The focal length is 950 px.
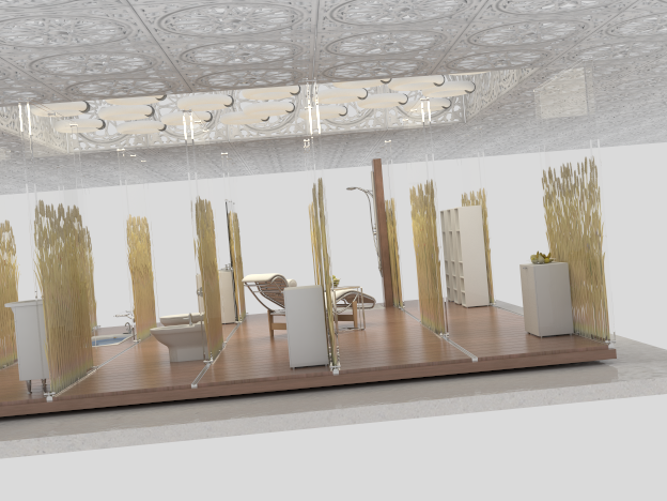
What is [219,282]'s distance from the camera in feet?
37.0

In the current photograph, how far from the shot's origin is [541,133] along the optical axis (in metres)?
10.1

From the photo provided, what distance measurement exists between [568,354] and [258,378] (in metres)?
2.77

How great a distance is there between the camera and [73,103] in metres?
11.6

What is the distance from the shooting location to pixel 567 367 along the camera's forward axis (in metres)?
8.48

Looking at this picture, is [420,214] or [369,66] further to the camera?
[420,214]

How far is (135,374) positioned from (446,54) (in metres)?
4.34

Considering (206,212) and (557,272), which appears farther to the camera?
(206,212)

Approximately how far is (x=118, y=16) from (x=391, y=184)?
8.63 m

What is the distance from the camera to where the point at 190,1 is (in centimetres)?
625

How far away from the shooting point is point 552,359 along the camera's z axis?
27.7 ft

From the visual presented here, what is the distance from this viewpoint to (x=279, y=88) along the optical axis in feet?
37.6

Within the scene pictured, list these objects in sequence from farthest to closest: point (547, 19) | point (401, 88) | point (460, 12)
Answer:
1. point (401, 88)
2. point (547, 19)
3. point (460, 12)

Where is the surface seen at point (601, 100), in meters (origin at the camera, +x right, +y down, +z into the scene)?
(3.77, -2.11, 13.20)

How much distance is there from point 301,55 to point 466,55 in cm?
166

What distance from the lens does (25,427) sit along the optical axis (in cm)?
788

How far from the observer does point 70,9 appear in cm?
620

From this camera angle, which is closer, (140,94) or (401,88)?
(140,94)

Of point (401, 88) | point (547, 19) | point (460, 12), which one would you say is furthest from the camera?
point (401, 88)

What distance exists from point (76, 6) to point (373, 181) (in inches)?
377

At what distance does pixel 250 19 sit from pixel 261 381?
3200mm

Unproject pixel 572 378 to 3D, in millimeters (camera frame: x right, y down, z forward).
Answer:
(2002, 1071, 7891)

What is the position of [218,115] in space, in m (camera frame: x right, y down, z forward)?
(-1.77, -2.09, 14.72)
